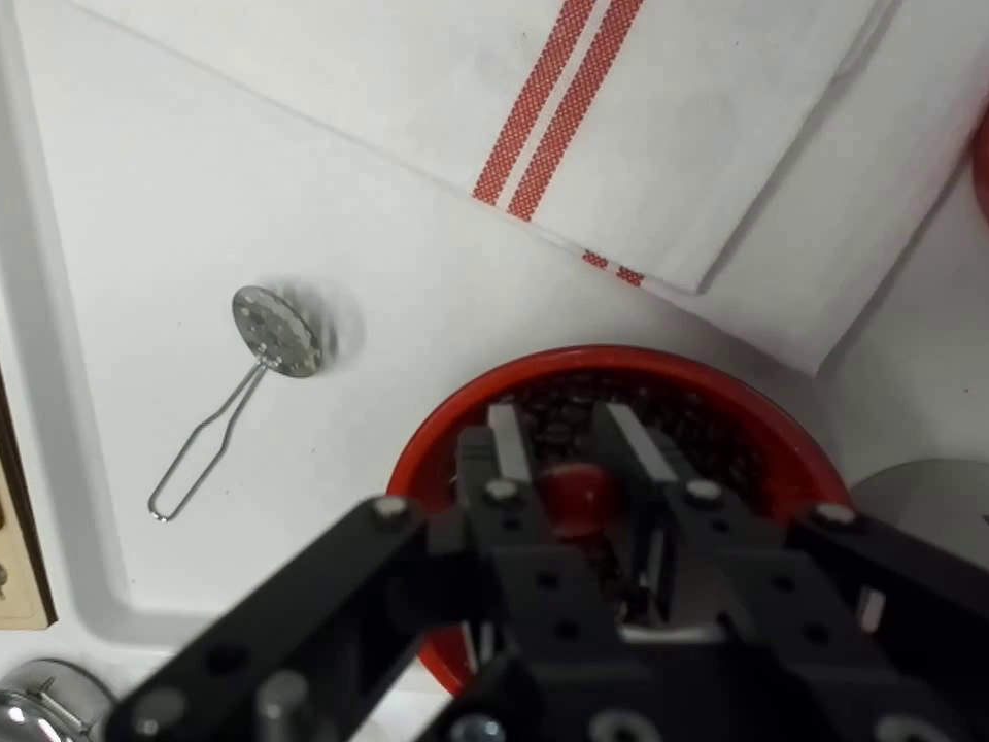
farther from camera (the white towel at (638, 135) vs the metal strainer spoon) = the metal strainer spoon
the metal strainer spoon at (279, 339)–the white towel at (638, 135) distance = 166 millimeters
